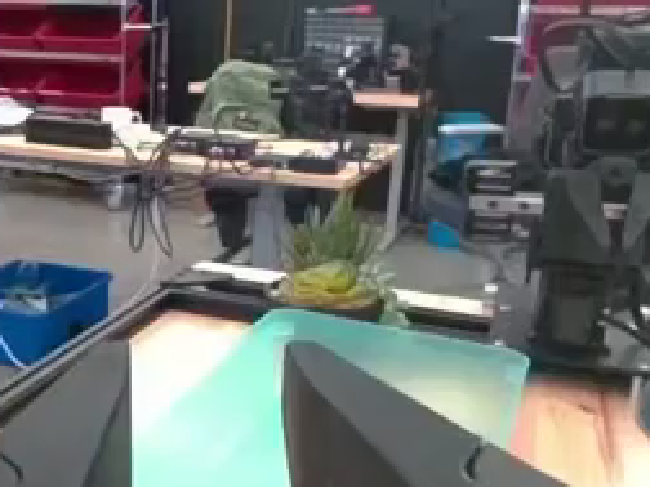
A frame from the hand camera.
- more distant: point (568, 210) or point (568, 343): point (568, 343)
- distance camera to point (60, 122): 2295 millimetres
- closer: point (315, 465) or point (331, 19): point (315, 465)
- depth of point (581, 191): 577 millimetres
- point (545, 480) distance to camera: 74 millimetres
